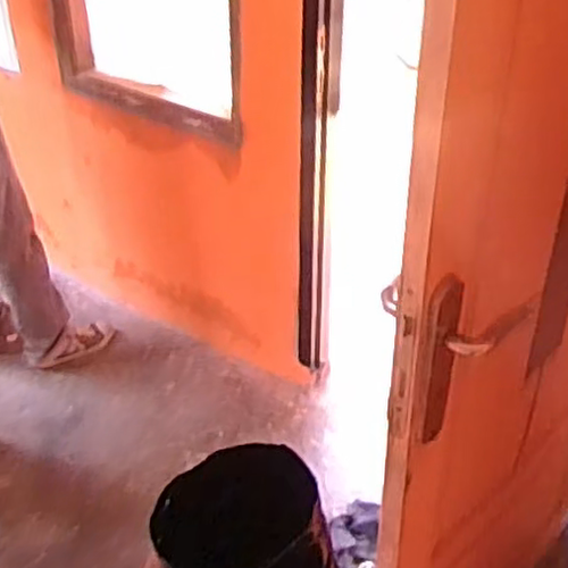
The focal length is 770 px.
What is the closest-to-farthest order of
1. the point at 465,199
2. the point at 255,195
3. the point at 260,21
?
the point at 465,199 < the point at 260,21 < the point at 255,195

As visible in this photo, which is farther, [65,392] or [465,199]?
[65,392]

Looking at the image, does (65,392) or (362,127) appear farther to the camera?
(65,392)

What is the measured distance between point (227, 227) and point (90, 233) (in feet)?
1.39

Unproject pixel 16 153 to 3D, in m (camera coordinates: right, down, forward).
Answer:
(-0.673, -0.327, 1.903)

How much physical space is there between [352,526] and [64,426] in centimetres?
71.3

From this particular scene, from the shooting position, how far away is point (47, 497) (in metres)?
1.74

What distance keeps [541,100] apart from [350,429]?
120.1cm

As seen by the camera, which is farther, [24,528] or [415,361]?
[24,528]

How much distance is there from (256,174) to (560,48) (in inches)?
40.92

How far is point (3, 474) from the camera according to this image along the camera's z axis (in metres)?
1.74

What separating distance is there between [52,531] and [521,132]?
1.33 metres

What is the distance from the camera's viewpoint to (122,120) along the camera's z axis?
1834 millimetres

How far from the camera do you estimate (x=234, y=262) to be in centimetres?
190.3

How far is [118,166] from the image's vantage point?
1.92 meters

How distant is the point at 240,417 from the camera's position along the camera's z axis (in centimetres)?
191.0

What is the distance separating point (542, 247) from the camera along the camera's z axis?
95.9 centimetres

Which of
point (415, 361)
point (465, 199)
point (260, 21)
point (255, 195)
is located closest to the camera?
point (465, 199)

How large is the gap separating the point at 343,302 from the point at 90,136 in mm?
763

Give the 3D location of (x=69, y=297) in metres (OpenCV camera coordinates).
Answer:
(-0.589, 0.034, 2.117)

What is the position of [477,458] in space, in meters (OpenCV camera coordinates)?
(0.269, 0.241, 1.112)

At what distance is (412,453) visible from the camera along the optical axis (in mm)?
952

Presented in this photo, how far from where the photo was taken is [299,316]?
1.85 metres
